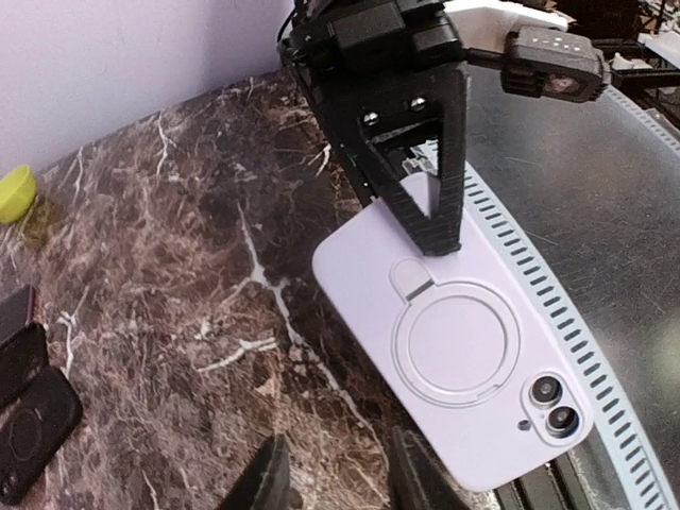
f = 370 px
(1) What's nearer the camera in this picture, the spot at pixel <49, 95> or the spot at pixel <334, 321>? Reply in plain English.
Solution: Measured from the camera, the closer of the spot at pixel <49, 95> and the spot at pixel <334, 321> is the spot at pixel <334, 321>.
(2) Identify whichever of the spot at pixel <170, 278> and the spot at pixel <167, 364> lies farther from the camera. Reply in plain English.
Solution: Comparing how far the spot at pixel <170, 278> and the spot at pixel <167, 364> are from the camera, the farther is the spot at pixel <170, 278>.
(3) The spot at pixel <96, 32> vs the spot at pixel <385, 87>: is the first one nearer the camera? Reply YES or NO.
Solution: NO
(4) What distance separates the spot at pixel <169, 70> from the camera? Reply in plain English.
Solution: Seen from the camera, the spot at pixel <169, 70> lies at a depth of 22.6in.
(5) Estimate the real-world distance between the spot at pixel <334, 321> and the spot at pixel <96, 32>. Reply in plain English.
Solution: The distance separating the spot at pixel <334, 321> and the spot at pixel <96, 32> is roughly 25.0in.
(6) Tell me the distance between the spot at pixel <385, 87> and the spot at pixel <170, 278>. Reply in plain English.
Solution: Between the spot at pixel <385, 87> and the spot at pixel <170, 278>, the distance is 10.9in.
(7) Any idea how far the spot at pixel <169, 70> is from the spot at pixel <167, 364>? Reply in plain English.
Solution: The distance from the spot at pixel <169, 70> to the spot at pixel <167, 364> is 21.7in.
